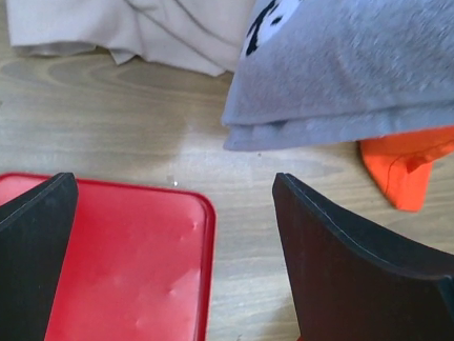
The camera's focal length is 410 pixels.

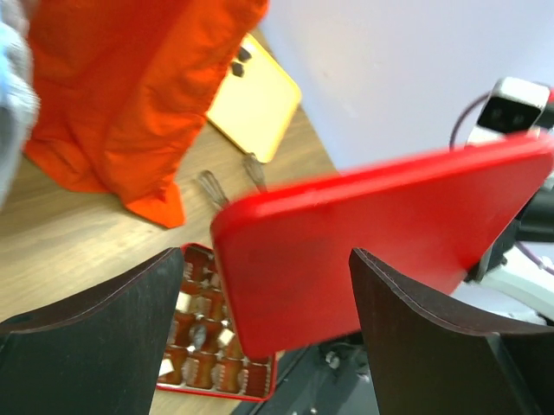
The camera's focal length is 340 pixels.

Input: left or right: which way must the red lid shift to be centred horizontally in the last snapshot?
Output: left
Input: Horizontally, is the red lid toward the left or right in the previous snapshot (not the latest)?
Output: left
